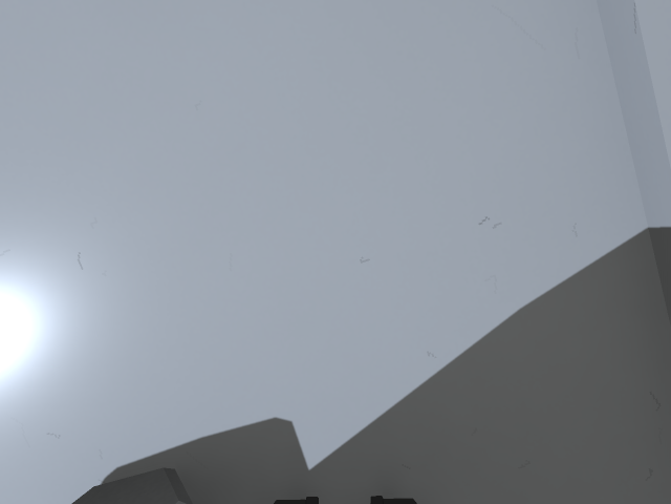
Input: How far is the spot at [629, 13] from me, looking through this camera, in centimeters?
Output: 7.0cm
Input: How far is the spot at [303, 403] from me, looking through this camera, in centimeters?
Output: 9.1cm
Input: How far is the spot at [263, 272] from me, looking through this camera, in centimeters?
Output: 8.6cm
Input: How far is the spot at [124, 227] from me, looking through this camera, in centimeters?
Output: 8.5cm
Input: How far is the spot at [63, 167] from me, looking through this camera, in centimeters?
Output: 8.4cm
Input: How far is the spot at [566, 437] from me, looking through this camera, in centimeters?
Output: 9.1cm
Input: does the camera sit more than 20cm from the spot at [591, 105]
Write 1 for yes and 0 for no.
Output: 0
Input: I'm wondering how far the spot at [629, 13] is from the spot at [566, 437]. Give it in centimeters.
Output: 6.4cm
